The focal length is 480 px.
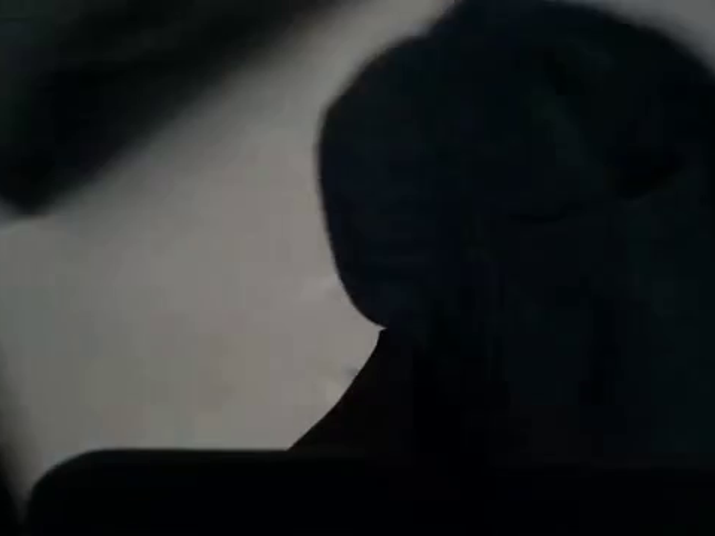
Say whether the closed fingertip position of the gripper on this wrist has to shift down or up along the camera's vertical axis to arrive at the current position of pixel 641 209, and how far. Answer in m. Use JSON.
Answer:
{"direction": "up", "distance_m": 0.041}

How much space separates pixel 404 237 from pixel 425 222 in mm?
11

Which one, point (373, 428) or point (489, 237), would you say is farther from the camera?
point (489, 237)

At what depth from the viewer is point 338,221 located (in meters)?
0.212

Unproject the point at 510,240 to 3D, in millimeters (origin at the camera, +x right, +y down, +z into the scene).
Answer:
(60, -11, 189)

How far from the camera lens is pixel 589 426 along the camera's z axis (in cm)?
17.8

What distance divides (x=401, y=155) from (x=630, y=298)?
10.4 centimetres

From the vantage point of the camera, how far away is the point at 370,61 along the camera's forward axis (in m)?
0.207

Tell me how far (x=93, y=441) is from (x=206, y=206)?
0.156 metres

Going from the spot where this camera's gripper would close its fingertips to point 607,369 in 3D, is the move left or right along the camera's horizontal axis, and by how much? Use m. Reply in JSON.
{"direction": "right", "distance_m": 0.080}

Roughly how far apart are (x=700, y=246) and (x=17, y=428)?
371 millimetres

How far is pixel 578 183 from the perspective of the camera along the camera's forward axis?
183 mm

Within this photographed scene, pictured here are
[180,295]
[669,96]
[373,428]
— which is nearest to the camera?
[373,428]

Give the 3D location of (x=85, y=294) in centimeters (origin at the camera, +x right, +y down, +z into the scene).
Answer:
(-15.3, 1.5, 27.3)

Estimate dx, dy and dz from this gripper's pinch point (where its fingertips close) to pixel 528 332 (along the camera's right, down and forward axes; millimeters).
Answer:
(53, 6, 74)

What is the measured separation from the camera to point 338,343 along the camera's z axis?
220mm

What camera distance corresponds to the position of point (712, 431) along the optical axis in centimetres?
16.5

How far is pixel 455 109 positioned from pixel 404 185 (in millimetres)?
37

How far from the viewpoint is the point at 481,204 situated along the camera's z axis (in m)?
0.193

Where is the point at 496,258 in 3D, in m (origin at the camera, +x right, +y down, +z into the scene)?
(0.055, -0.004, 0.189)

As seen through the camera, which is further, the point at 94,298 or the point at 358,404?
the point at 94,298

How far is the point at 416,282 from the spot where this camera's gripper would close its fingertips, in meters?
0.089

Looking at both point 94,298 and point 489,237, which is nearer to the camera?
point 489,237

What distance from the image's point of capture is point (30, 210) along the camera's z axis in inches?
11.07

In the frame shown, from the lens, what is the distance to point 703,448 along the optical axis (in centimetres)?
16.5

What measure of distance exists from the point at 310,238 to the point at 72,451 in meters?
0.200

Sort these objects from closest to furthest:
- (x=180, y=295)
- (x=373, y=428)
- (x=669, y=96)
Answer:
(x=373, y=428) < (x=669, y=96) < (x=180, y=295)
